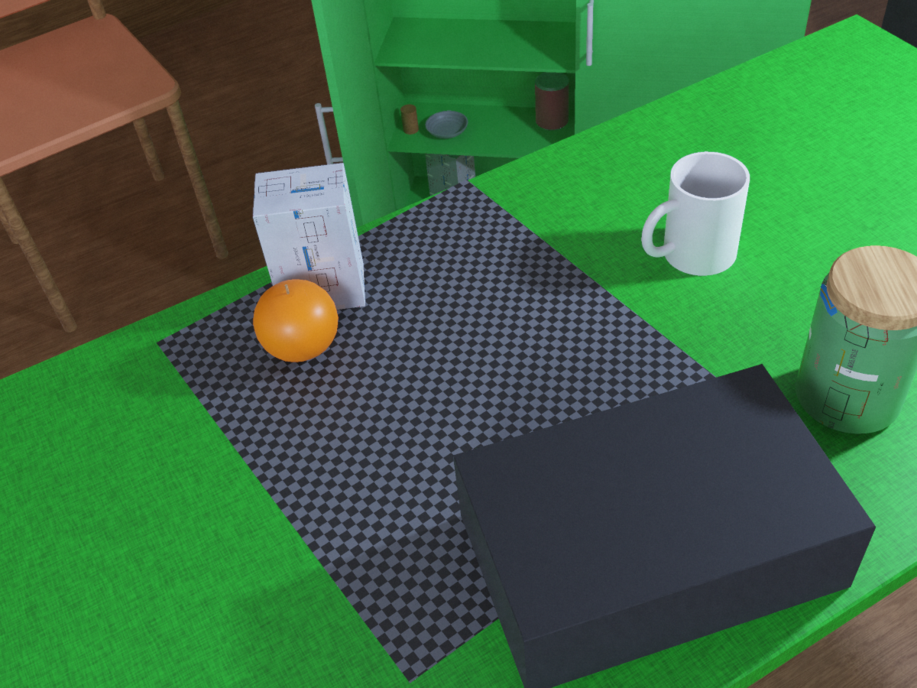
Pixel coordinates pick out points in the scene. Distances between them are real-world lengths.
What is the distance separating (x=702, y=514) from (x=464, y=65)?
153.4 cm

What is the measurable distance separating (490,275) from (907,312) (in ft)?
1.33

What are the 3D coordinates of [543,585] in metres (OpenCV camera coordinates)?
(0.058, 0.164, 0.691)

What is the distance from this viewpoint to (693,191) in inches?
39.72

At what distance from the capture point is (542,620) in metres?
0.67

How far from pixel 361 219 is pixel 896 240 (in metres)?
1.07

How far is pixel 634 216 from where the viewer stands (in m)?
1.06

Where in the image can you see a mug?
[701, 220]

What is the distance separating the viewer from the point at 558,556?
0.70 meters

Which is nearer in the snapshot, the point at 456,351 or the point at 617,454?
the point at 617,454

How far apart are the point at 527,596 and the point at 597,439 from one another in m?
0.14

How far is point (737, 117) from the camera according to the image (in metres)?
1.17

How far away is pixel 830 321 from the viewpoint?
790mm

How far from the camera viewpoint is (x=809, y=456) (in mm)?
745

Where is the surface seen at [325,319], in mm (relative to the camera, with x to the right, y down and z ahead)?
(-121, -22, 925)

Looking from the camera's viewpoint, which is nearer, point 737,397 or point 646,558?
point 646,558

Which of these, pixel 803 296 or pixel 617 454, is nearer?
pixel 617 454

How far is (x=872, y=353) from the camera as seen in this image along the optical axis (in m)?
0.78
